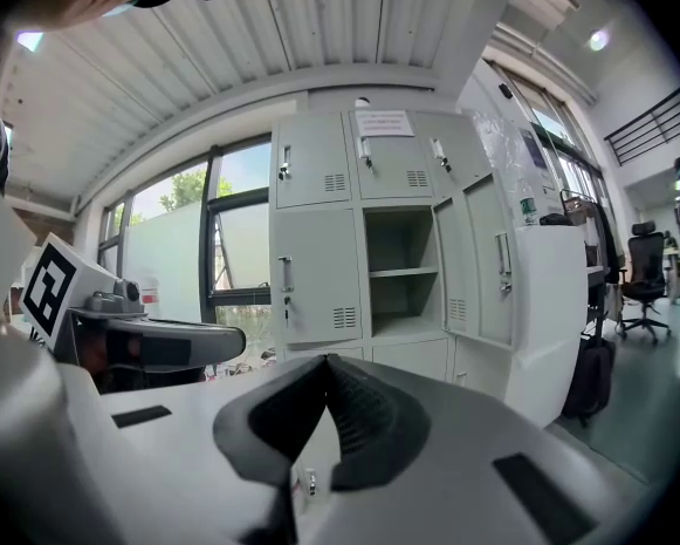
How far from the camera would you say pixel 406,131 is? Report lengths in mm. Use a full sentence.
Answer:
Relative to the camera, pixel 406,131 sits at a depth of 561 mm.
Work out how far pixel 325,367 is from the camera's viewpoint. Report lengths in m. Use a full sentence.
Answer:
In this image, the depth of pixel 325,367 is roughly 0.103 m.
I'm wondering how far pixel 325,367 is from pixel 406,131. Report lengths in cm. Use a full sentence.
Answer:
Between pixel 406,131 and pixel 325,367, the distance is 80.7 cm.
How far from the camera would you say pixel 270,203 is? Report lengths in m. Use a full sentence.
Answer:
The camera is separated from pixel 270,203 by 0.564 m.
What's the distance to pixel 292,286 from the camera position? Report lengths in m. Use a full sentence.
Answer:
The distance between the lens and pixel 292,286 is 0.521 m.
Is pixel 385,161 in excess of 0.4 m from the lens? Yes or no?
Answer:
Yes.
